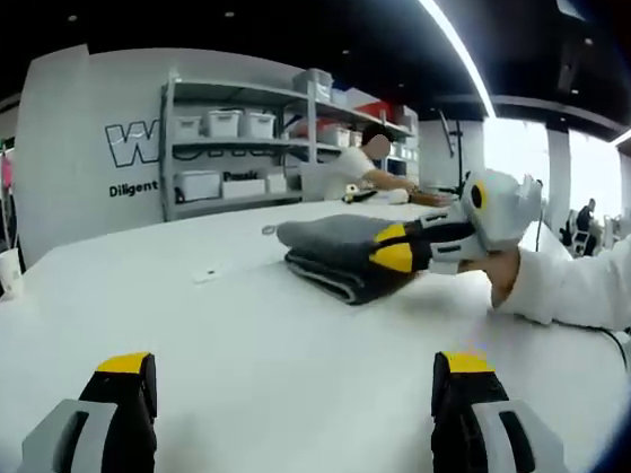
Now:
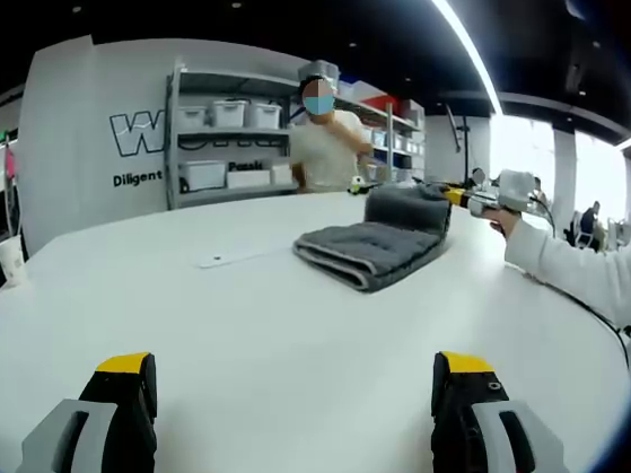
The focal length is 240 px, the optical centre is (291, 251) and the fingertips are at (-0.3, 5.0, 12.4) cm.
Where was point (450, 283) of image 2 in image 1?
[441, 297]
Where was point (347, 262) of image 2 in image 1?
[336, 275]
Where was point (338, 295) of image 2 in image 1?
[328, 309]
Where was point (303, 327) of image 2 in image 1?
[293, 342]
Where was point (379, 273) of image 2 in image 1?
[367, 286]
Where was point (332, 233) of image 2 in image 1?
[323, 245]
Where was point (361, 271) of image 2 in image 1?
[350, 284]
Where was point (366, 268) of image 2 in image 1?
[354, 281]
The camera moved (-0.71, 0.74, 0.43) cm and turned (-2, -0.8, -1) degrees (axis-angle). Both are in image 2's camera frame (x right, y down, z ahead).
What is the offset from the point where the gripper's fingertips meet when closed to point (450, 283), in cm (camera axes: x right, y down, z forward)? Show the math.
Match in image 1: (441, 297)
Lens distortion: too large to triangulate
Depth by eye: about 25.7 cm
Right of the camera: about 20.5 cm
Down from the camera: about 4.2 cm
From the fingertips = (right, down, depth) - fingertips = (20.5, 4.2, 25.7) - (-0.3, 5.0, 12.4) = (20.8, -0.8, 13.3) cm
Would the fingertips close on that exact spot? no
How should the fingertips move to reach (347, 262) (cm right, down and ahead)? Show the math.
Match in image 1: (336, 275)
Lens distortion: small
Corrected for the turn = (336, 275) rotated by (2, 0.8, 1) degrees = (339, 267)
Disparity in x = 339 - 347 = -8 px, too small to triangulate
Depth by eye: about 28.6 cm
Right of the camera = (x - centre x) * depth / focal length = (347 - 291) * 28.6 / 240 = 6.7 cm
Down from the camera = (y - centre y) * depth / focal length = (262 - 251) * 28.6 / 240 = 1.3 cm
From the fingertips = (right, down, depth) - fingertips = (6.7, 1.3, 28.6) - (-0.3, 5.0, 12.4) = (7.0, -3.7, 16.2) cm
Would the fingertips close on that exact spot? no
